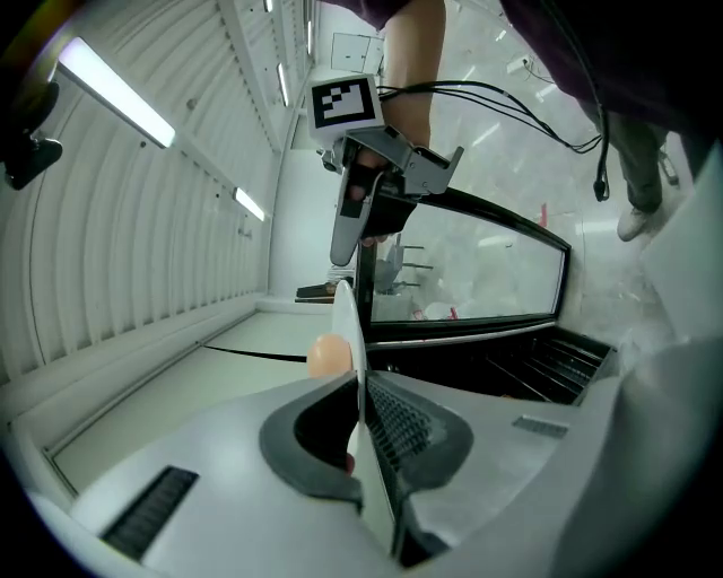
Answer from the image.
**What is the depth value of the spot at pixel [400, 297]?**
0.45 m.

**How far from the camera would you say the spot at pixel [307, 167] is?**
4.13 m.

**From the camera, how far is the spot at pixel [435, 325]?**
0.44 m.

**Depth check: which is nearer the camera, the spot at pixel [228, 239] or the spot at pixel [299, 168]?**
The spot at pixel [228, 239].

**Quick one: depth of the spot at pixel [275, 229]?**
4.13 m.

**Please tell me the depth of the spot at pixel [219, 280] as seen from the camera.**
2.40 m.

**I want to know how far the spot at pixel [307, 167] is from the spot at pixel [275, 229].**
2.02 m.

